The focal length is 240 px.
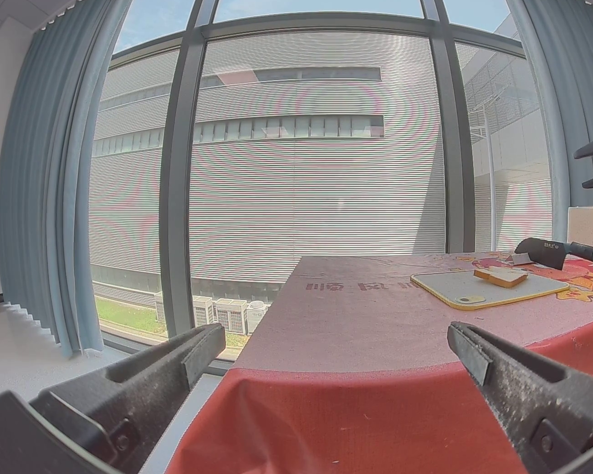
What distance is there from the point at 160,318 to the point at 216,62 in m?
1.597

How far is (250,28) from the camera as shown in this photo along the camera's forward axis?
1085 millimetres

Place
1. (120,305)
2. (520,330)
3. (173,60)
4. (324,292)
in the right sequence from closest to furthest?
(520,330)
(324,292)
(173,60)
(120,305)

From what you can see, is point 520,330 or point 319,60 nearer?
point 520,330

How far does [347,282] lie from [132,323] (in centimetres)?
163.2

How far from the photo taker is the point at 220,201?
4.140 ft

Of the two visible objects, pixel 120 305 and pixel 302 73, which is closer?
pixel 302 73

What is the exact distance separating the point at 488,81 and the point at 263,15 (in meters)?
1.422

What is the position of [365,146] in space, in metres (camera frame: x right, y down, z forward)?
(0.345, -0.460, 1.121)

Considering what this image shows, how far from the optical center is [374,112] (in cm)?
109.3

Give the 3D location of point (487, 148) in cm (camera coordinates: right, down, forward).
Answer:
(101.3, -46.0, 96.2)

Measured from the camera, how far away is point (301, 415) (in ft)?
0.530

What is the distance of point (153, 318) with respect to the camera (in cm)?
137.4

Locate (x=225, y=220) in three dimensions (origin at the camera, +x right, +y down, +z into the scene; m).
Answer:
(-0.383, -0.084, 1.269)

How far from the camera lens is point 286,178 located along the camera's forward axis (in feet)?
3.926

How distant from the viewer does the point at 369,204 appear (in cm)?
114.8

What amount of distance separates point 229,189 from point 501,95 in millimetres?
1687

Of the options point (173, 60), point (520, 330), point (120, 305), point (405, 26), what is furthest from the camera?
point (120, 305)

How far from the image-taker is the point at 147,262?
4.388ft

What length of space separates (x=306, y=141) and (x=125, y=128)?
1206 mm

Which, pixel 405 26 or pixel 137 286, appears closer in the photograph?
pixel 405 26

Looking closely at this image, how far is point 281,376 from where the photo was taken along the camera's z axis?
17.2 cm

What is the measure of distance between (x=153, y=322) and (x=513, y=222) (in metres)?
2.207
